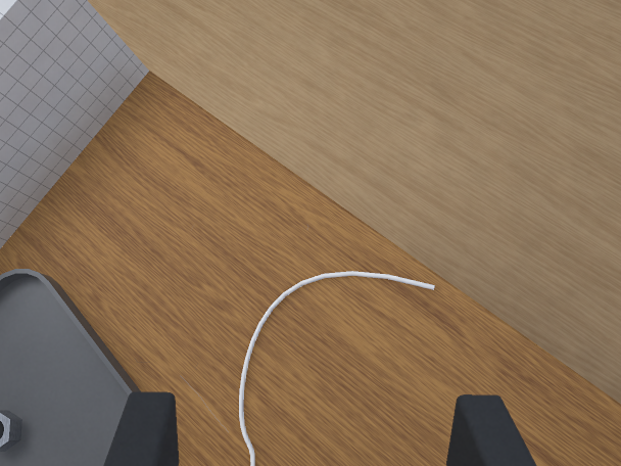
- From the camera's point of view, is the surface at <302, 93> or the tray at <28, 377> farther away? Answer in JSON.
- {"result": "surface at <302, 93>"}
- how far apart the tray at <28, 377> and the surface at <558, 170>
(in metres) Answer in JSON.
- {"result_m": 1.04}
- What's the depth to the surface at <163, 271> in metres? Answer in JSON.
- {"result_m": 0.58}
